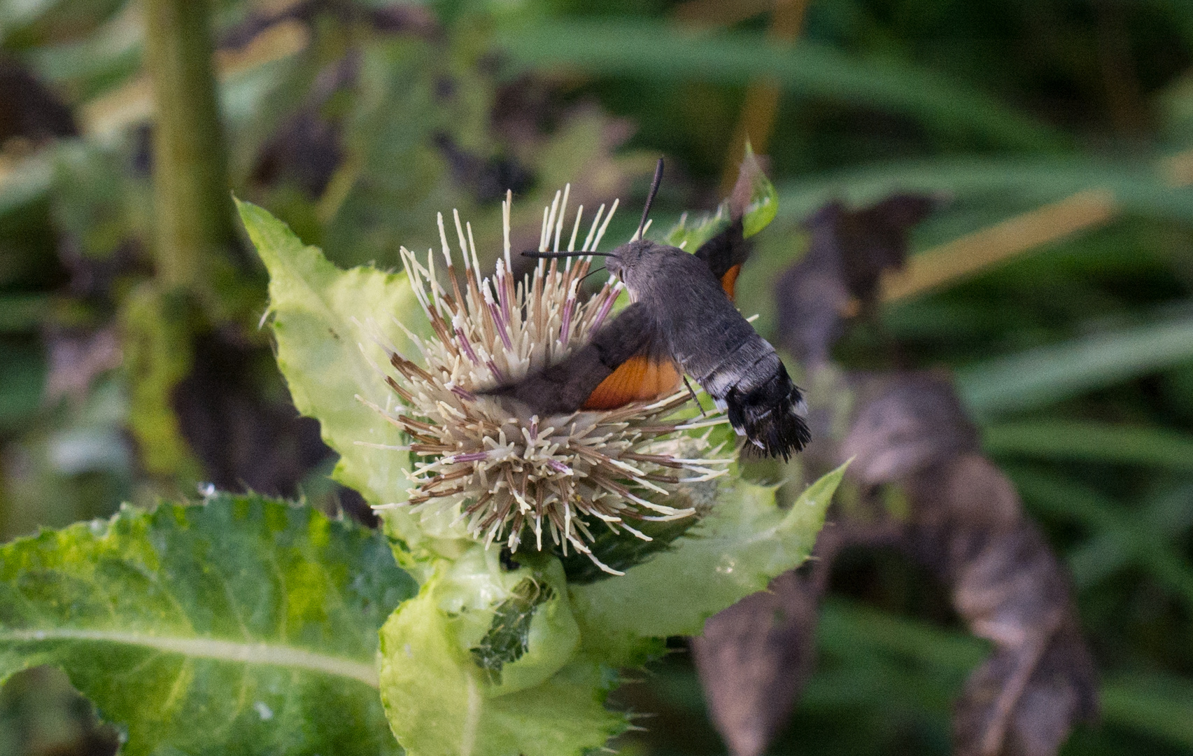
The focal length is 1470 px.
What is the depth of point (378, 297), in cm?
15.6
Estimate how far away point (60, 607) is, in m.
0.147
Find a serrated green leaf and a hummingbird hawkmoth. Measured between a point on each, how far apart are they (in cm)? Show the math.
Serrated green leaf: pixel (340, 358), depth ≈ 15.4 cm
Hummingbird hawkmoth: pixel (676, 343), depth ≈ 14.1 cm
Offset across the image ≈ 3.5 cm
Depth offset = 15.4 − 14.1 = 1.3 cm
Straight-line distance = √(offset across the image² + depth offset²) = √(3.5² + 1.3²) = 3.7 cm
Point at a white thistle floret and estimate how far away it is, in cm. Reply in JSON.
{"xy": [513, 446], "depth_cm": 14.2}
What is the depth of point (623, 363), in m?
0.137
